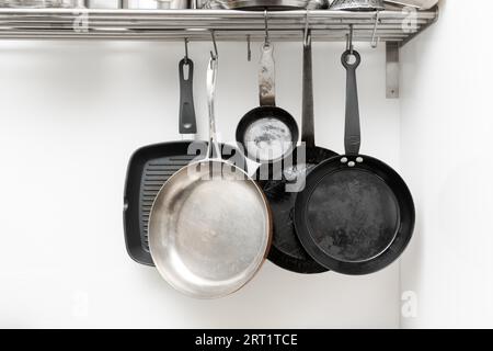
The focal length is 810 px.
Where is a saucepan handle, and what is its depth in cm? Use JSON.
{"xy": [352, 104], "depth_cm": 167.4}
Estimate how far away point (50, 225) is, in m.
1.837
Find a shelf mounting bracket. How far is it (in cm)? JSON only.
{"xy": [392, 69], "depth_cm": 181.9}
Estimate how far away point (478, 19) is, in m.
1.446
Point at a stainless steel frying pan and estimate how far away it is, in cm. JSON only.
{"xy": [210, 224], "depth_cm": 175.3}
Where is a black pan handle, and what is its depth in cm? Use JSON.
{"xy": [308, 97], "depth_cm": 170.5}
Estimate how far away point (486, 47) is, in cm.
142.1
